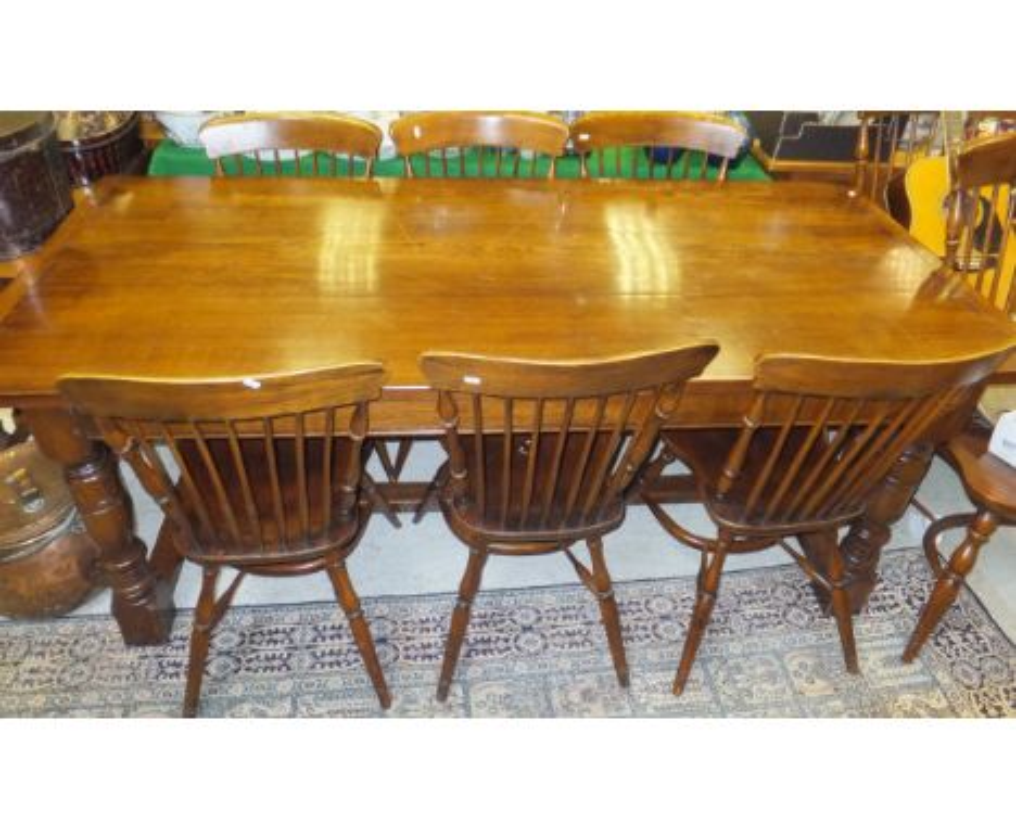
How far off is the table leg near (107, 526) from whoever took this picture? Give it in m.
Depth: 1.89 m.
